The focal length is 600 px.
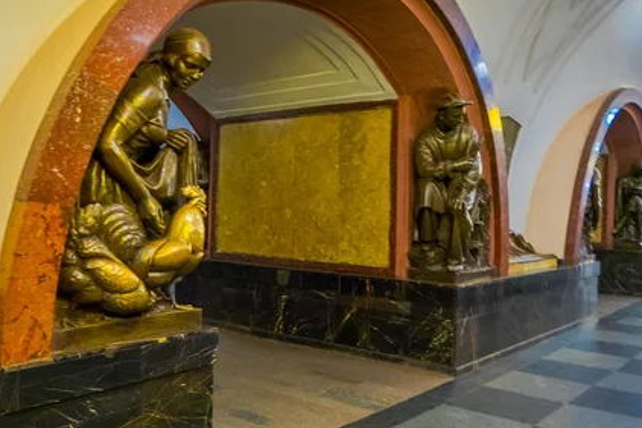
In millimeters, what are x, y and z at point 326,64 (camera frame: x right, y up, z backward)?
(43, 1253, -5011)

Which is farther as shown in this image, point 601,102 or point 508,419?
point 601,102

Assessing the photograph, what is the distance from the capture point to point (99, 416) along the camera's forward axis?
2.37m

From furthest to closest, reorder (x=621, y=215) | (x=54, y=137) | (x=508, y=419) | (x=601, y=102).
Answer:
(x=621, y=215)
(x=601, y=102)
(x=508, y=419)
(x=54, y=137)

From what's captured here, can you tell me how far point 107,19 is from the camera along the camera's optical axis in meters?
2.46

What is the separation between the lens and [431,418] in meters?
3.67

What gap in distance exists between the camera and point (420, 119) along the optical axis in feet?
17.0

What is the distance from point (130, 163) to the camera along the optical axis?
264 cm

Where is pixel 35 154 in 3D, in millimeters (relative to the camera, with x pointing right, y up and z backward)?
(-1093, 228, -2261)

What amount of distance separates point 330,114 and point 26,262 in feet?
11.6

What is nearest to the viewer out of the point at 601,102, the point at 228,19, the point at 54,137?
the point at 54,137

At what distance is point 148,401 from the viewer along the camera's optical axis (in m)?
2.53

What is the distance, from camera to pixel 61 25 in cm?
273

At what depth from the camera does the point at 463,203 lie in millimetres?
4873

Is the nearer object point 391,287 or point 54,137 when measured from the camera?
point 54,137

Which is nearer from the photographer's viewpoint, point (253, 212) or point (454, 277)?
point (454, 277)

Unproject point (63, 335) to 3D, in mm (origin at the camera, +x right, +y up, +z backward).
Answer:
(-1018, -480, -2345)

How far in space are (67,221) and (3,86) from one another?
31.0 inches

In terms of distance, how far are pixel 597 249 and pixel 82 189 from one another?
919cm

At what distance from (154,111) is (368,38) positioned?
2581 mm

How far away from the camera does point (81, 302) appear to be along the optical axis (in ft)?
8.07

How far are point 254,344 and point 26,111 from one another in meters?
3.42

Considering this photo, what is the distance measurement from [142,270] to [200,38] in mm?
1101
